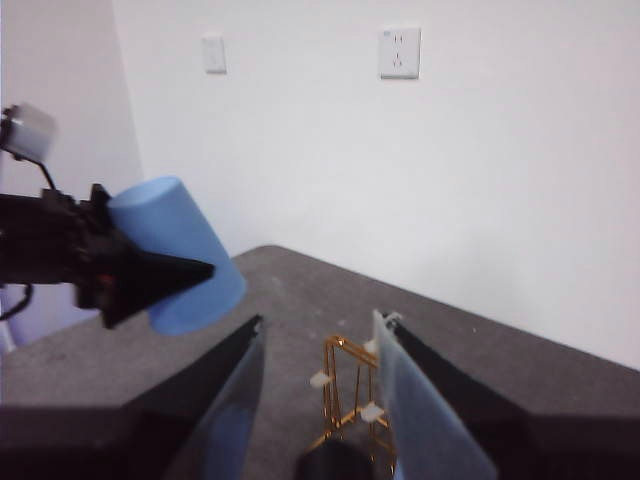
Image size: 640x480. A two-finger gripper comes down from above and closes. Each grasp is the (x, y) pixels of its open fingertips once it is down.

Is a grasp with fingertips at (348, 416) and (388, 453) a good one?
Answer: Yes

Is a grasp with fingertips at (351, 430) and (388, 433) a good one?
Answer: Yes

